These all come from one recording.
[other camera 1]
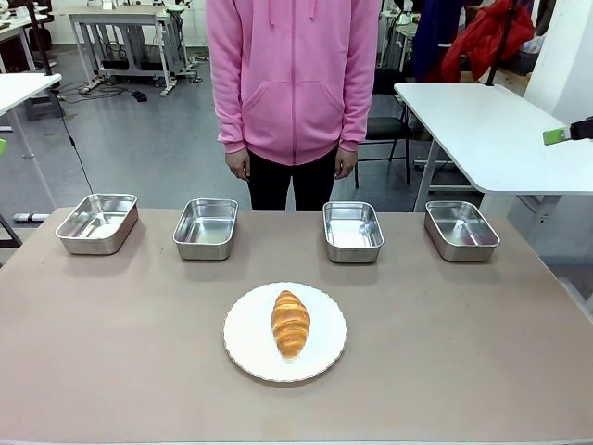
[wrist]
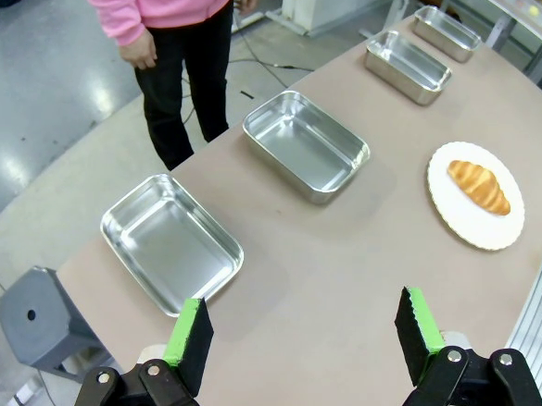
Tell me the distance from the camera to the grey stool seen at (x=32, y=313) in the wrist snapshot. approximately 81.3 centimetres
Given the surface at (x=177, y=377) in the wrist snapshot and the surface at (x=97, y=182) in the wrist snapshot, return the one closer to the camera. the surface at (x=177, y=377) in the wrist snapshot
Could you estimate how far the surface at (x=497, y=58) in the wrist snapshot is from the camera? approximately 77.3 centimetres
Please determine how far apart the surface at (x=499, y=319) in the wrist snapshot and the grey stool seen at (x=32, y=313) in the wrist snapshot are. approximately 118.4 centimetres
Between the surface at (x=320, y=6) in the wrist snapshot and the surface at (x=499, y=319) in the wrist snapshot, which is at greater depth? the surface at (x=320, y=6) in the wrist snapshot
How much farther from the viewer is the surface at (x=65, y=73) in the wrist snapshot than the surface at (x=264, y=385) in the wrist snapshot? approximately 147.2 centimetres
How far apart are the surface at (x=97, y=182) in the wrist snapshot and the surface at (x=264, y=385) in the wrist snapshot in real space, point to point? approximately 147.9 centimetres
